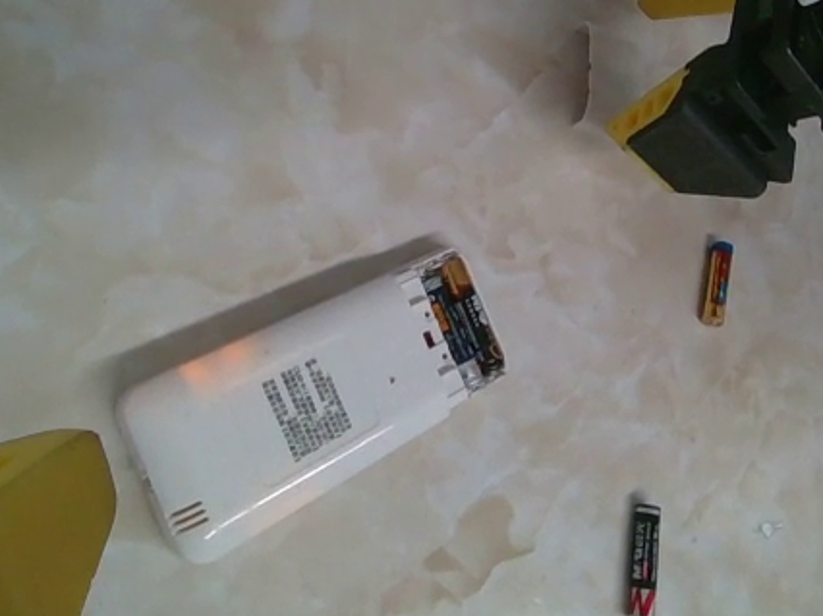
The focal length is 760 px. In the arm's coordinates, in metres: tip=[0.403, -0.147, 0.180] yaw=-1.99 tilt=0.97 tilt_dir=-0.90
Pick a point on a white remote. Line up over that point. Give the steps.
White remote: pixel (306, 404)
Going straight down, the gripper lands at: (182, 479)
Offset right in the picture ≈ 0.034 m
Offset up in the picture ≈ 0.023 m
Picture right, in the arm's axes = (cos(yaw), sin(yaw)) = (cos(-1.99), sin(-1.99)) = (-0.407, -0.913)
Picture up, in the arm's axes = (-sin(yaw), cos(yaw)) = (0.913, -0.407)
Move = offset right × picture right + offset up × picture up = 0.034 × (-0.407, -0.913) + 0.023 × (0.913, -0.407) = (0.007, -0.040) m
New position = tip + move = (0.403, -0.147) + (0.007, -0.040) = (0.410, -0.187) m
Distance to move = √(0.007² + (-0.040)²) = 0.041 m
Lined up before the move (within 0.02 m)? 0.041 ≥ 0.02, so no
